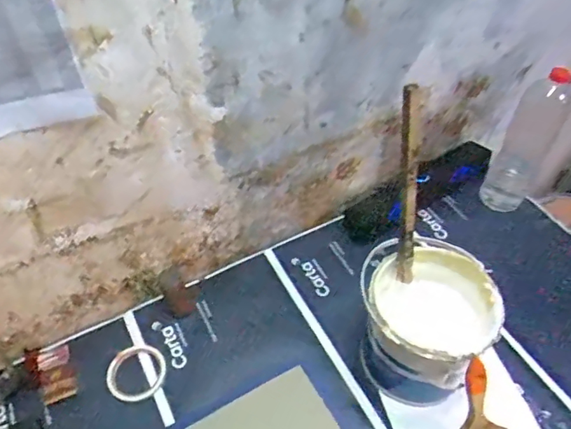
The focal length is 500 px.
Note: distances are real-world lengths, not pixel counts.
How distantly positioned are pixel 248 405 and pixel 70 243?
0.368 meters

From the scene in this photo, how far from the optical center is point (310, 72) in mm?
803

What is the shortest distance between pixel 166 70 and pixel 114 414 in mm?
549

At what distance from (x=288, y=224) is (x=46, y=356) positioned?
507 millimetres

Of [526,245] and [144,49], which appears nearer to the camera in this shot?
[144,49]

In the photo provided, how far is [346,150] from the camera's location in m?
1.000

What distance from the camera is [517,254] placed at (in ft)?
3.687

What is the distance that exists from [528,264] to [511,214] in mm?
117

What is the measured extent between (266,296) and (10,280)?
17.19 inches

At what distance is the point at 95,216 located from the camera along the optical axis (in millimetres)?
774

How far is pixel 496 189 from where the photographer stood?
3.825ft

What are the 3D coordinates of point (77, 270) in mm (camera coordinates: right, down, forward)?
(-344, 93, 833)

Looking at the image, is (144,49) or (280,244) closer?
(144,49)

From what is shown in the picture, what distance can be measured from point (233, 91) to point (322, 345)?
0.483 m

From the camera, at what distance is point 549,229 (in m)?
1.127

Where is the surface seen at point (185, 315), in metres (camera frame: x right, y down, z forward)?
(-0.187, 0.188, 0.941)

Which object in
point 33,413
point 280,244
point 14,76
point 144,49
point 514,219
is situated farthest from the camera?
point 514,219

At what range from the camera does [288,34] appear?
73.1cm

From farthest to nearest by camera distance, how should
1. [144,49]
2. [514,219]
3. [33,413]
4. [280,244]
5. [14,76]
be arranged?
[514,219] → [280,244] → [33,413] → [144,49] → [14,76]

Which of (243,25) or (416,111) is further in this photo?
(416,111)

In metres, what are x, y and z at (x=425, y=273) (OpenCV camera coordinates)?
(0.238, 0.100, 0.857)

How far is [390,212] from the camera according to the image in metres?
1.089

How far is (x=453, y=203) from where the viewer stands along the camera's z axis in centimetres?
115.2
